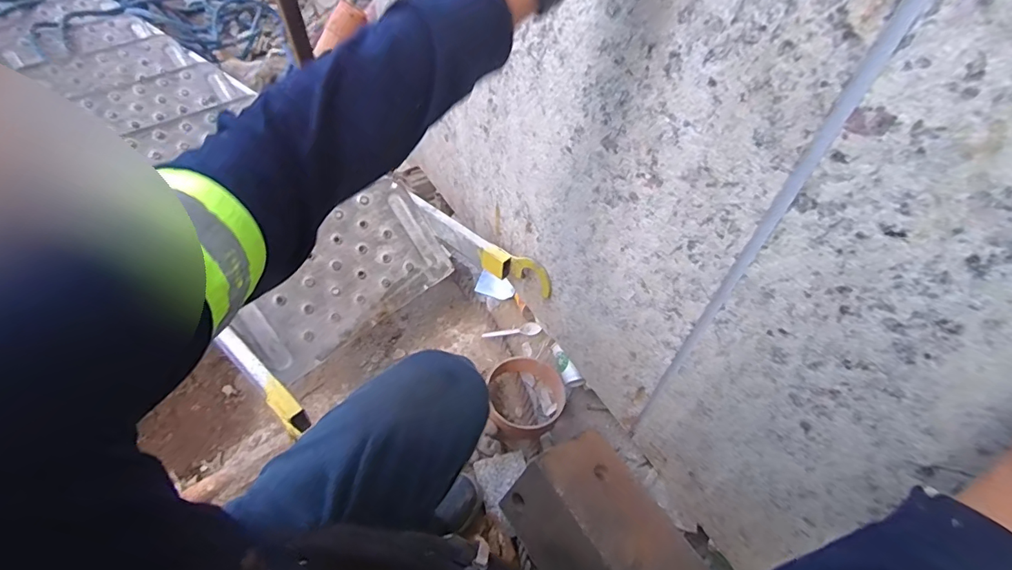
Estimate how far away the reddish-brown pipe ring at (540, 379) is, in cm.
96.3
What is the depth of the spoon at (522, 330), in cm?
107.4
